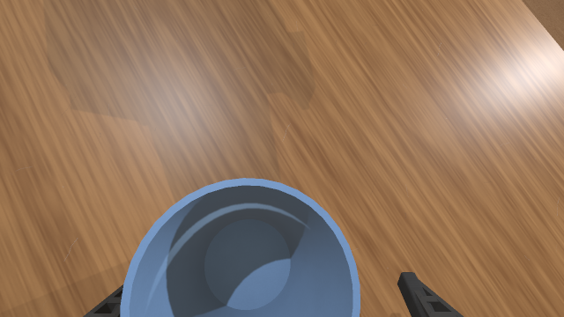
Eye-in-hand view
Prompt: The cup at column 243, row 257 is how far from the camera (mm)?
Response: 175 millimeters

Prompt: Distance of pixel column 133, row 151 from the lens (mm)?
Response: 186 millimeters

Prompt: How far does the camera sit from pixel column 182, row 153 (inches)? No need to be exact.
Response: 7 inches

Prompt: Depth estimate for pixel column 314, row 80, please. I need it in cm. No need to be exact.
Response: 21 centimeters

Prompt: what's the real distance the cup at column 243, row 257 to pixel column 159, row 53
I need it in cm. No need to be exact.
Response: 16 centimeters

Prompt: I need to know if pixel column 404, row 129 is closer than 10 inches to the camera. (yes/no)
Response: Yes

